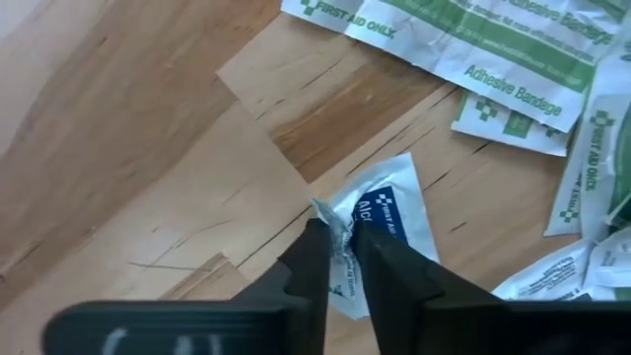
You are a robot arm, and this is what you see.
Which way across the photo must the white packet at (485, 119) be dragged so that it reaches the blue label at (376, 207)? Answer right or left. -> left
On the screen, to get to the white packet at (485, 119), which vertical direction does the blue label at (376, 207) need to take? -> up
